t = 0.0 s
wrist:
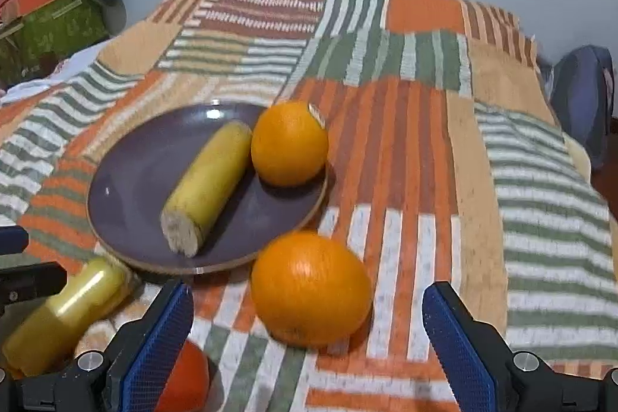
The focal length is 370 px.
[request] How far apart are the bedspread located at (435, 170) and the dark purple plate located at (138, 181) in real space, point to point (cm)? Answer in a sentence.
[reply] Measured point to point, the bedspread located at (435, 170) and the dark purple plate located at (138, 181) are 24.6 cm apart.
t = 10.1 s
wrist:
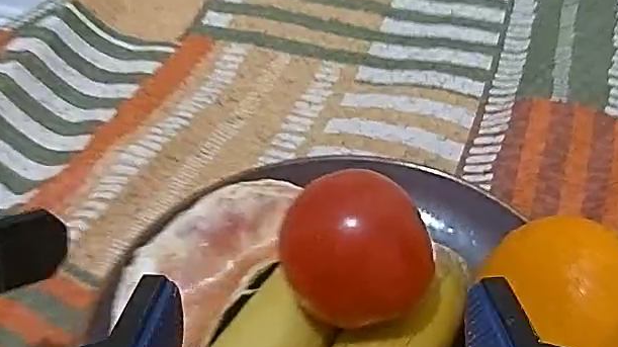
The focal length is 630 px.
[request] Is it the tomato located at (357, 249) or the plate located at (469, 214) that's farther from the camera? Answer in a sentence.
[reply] Of the two, the tomato located at (357, 249) and the plate located at (469, 214), the farther is the plate.
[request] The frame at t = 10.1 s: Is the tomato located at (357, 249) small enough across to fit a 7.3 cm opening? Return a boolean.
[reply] true
